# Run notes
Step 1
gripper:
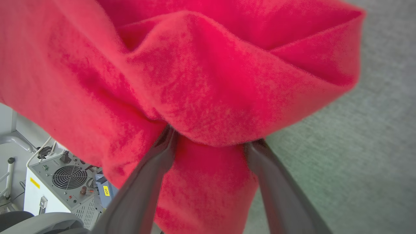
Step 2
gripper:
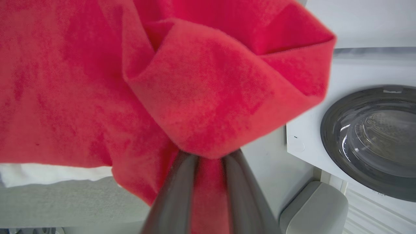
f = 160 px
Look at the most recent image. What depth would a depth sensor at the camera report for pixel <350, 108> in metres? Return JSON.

{"value_m": 0.655}

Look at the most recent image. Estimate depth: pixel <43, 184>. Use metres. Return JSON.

{"value_m": 0.125}

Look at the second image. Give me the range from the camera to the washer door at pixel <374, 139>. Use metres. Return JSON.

{"value_m": 0.659}

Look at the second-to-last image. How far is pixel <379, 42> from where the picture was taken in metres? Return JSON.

{"value_m": 0.065}

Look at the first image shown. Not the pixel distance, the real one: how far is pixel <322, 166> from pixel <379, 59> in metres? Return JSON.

{"value_m": 0.059}

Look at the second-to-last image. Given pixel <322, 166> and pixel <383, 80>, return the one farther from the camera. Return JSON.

{"value": "pixel <322, 166>"}

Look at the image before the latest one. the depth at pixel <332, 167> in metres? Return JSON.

{"value_m": 0.087}

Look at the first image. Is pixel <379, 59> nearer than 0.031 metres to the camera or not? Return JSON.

{"value": false}

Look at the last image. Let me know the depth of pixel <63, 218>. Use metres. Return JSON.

{"value_m": 0.143}

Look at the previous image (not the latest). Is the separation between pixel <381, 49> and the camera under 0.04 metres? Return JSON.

{"value": false}

